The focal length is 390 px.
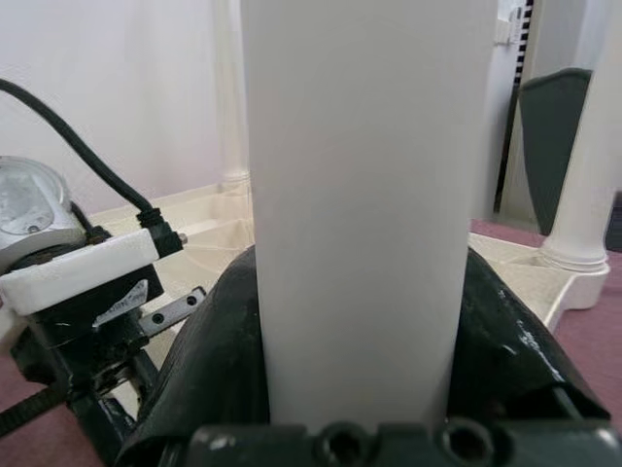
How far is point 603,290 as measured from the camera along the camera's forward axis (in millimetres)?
422

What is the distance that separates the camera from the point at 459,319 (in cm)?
6.1

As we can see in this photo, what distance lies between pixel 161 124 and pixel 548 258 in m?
0.59

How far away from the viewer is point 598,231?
368 millimetres

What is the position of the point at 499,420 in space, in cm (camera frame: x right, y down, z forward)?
(2.7, 2.9, 5.5)

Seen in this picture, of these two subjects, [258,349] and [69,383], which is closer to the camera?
[258,349]

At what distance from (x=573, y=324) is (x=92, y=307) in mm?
396

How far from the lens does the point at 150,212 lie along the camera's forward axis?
16.2 cm

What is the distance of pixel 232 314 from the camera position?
6.2cm

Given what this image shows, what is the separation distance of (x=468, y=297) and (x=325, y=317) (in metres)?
0.03

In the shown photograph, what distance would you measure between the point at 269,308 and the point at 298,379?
12mm

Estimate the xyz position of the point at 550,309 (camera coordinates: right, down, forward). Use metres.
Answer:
(0.207, 0.081, 0.336)

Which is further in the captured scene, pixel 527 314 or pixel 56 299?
pixel 56 299

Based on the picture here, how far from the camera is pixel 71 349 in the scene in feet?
0.47

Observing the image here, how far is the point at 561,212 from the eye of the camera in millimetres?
388

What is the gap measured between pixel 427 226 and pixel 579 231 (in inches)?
15.82

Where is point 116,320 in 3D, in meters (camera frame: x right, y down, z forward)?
(-0.081, 0.043, 0.159)

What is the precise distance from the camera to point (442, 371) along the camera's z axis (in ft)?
0.20

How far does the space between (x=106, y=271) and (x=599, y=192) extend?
0.41m

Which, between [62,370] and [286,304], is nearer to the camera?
[286,304]

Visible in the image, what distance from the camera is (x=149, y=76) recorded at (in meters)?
0.62
